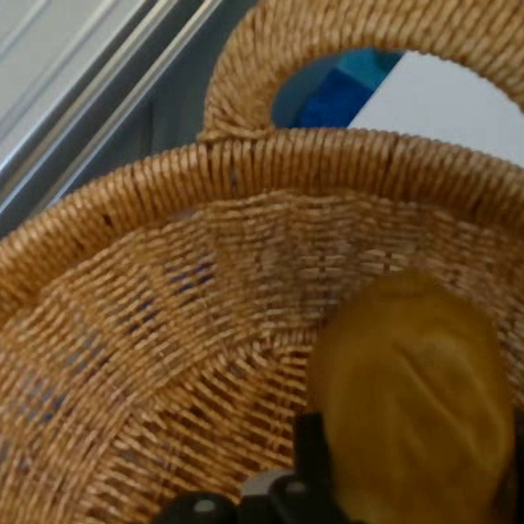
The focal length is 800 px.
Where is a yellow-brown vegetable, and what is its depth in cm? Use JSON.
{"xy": [417, 413], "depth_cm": 16.1}
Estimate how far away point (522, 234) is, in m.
0.235
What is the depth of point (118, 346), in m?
0.275
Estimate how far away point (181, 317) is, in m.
0.279
